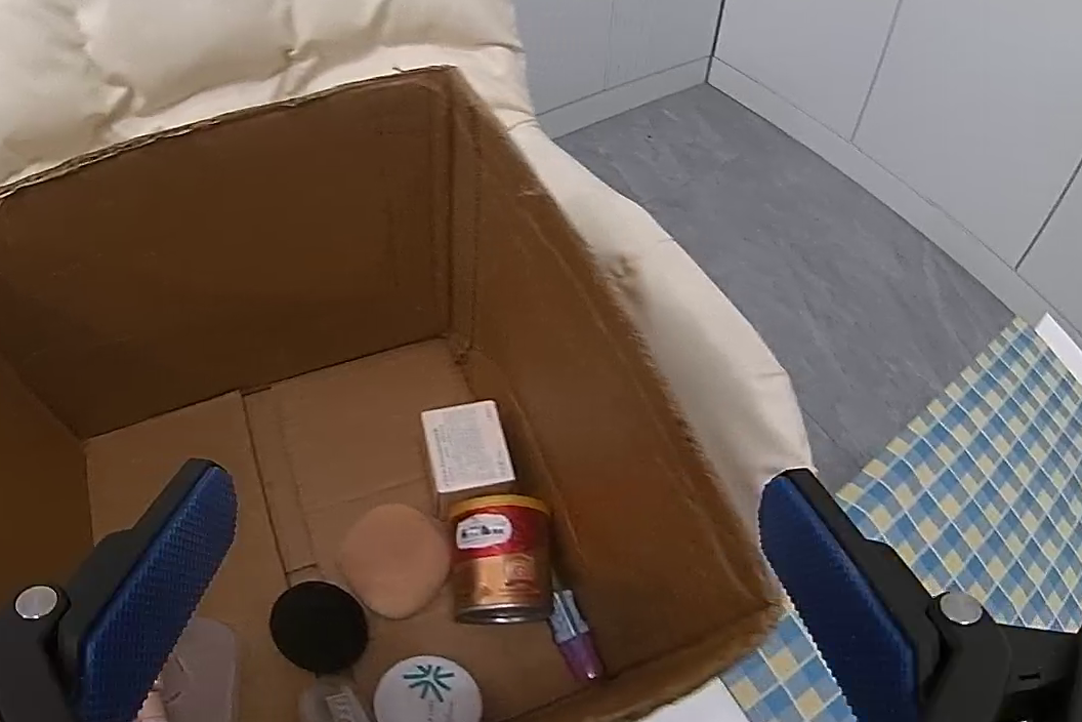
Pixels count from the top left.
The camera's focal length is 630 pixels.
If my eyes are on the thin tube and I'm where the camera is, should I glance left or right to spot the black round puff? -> Left.
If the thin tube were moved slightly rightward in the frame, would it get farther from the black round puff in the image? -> Yes.
